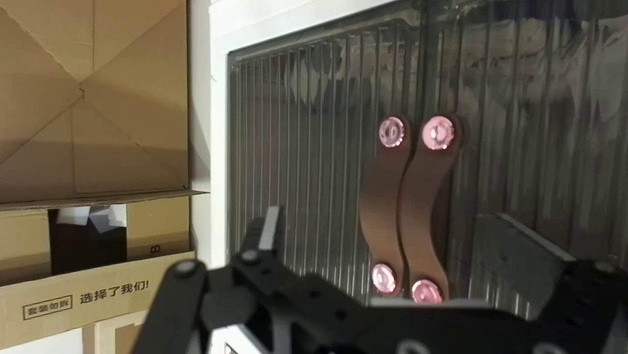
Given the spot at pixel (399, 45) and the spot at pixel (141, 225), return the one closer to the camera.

spot at pixel (399, 45)

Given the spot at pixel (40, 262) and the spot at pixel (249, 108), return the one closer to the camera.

spot at pixel (249, 108)

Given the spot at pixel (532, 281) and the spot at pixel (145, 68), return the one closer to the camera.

spot at pixel (532, 281)

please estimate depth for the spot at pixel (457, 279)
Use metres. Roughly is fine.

0.17

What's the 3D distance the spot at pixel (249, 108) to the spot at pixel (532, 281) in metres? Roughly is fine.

0.23

